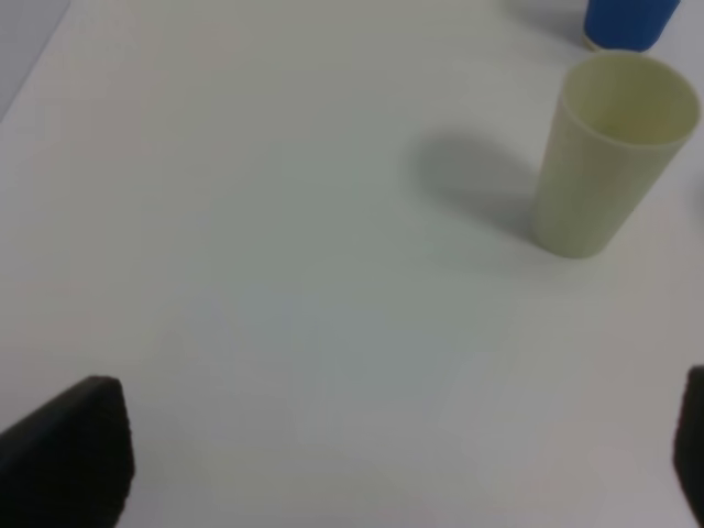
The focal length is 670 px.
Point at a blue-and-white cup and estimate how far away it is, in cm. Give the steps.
Position in the image: (627, 22)
Edges: (583, 26), (664, 26)
Apparent size = 664 − 583 = 81 px
Physical size ≈ 6.0 cm
Distance from the camera = focal length × physical size ÷ apparent size = 670 × 6.0 ÷ 81 = 49.6 cm
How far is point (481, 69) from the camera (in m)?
0.528
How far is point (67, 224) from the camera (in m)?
0.413
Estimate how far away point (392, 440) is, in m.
0.336
